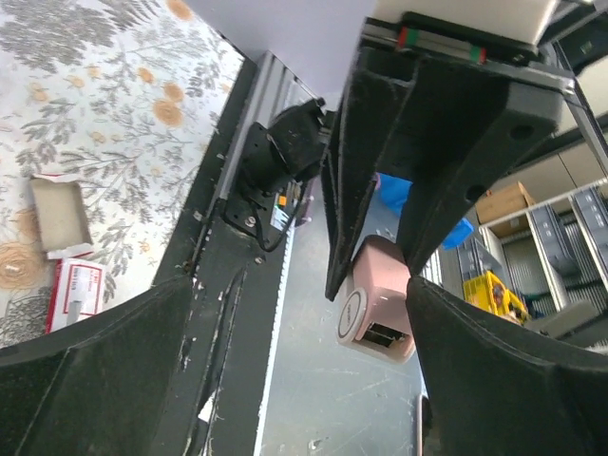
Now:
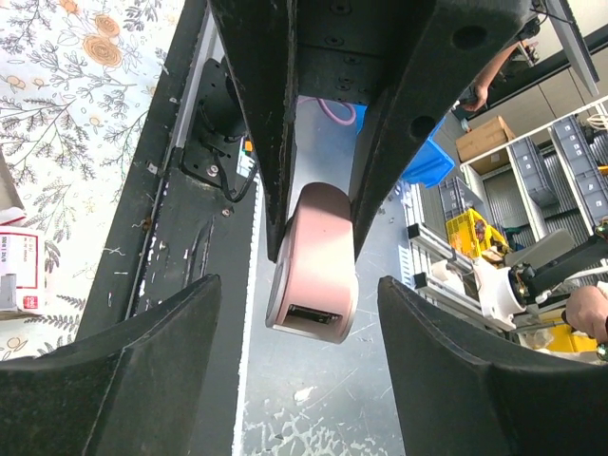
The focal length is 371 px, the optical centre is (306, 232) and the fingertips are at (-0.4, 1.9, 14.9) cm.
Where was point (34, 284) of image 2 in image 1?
[94, 312]
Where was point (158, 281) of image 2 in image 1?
[194, 319]
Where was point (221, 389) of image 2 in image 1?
[242, 428]
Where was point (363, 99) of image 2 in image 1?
[409, 174]
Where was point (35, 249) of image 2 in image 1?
[98, 281]
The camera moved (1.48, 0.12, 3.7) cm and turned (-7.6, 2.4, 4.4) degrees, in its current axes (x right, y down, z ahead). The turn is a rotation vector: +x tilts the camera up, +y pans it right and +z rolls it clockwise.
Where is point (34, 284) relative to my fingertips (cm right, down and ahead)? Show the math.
In image 1: (94, 312)
Lens distortion: small
Without the rotation = (94, 312) rotated by (7.6, -2.4, -4.4) degrees = (83, 280)
Shift in x = 83 − 34 = 49 px
Pixels from centre = 83 − 306 = -223 px
Depth = (focal length × move right − pixels from centre × move ahead) ÷ shift = (371 × 1.48 − (-223) × 3.7) ÷ 49 = (549.08 − (-825.1)) ÷ 49 = 1374.18 ÷ 49 = 28.0 cm
Right of the camera ≈ -20.9 cm
Down from the camera ≈ 4.0 cm
Offset = (right, down, depth) − fingertips = (-20.9, 4.0, 28.0) − (-0.4, 1.9, 14.9) = (-20.5, 2.1, 13.1) cm
Between the fingers? no
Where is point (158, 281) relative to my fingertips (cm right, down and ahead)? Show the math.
In image 1: (194, 319)
Lens distortion: small
Without the rotation = (194, 319) rotated by (7.6, -2.4, -4.4) degrees = (185, 278)
Shift in x = 185 − 158 = 27 px
Pixels from centre = 185 − 306 = -121 px
Depth = (focal length × move right − pixels from centre × move ahead) ÷ shift = (371 × 1.48 − (-121) × 3.7) ÷ 27 = (549.08 − (-447.7)) ÷ 27 = 996.78 ÷ 27 = 36.9 cm
Right of the camera ≈ -14.9 cm
Down from the camera ≈ 4.9 cm
Offset = (right, down, depth) − fingertips = (-14.9, 4.9, 36.9) − (-0.4, 1.9, 14.9) = (-14.5, 3.0, 22.0) cm
Between the fingers? no
